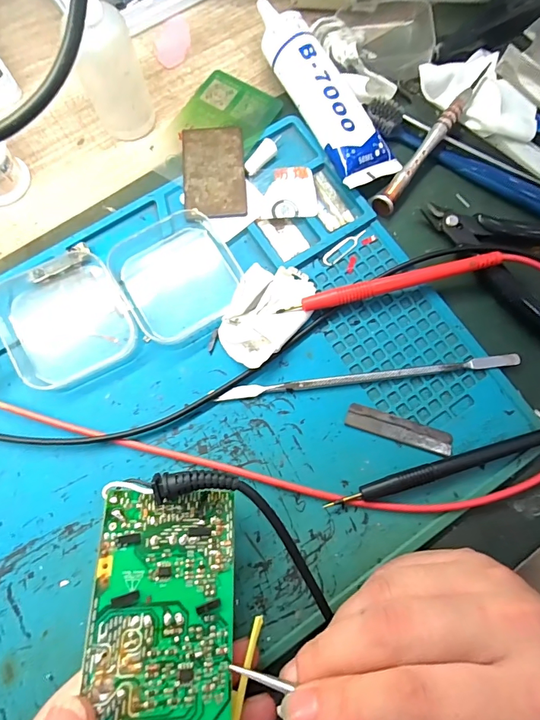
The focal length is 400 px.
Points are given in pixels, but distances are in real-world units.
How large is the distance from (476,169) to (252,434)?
21.4 cm

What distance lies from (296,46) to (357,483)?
0.838ft

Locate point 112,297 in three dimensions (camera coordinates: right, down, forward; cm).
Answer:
(-8.9, -3.6, 22.9)

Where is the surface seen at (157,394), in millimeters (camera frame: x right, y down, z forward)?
(-62, 19, 222)

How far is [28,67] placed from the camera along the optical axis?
0.891ft

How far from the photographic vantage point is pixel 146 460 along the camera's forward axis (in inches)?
8.38

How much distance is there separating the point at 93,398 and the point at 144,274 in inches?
2.97

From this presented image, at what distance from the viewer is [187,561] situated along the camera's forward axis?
173 millimetres

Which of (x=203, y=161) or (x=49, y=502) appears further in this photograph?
(x=203, y=161)

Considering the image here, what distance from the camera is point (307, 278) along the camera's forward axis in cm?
23.5

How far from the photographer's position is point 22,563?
0.201m

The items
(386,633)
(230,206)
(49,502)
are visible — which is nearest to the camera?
(386,633)

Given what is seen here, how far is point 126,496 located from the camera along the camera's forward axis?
177 millimetres

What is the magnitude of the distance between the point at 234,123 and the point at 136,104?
0.194 feet

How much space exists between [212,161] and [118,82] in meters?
0.063

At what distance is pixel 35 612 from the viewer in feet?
0.646

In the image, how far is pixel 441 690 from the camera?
0.132 m

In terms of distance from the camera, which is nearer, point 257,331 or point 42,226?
point 257,331

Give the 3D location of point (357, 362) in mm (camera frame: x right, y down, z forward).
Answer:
(49, 1, 227)

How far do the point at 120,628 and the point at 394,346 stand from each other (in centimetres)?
18.6

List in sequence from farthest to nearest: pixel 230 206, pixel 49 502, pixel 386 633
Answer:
pixel 230 206 > pixel 49 502 > pixel 386 633

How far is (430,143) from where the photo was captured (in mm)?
245
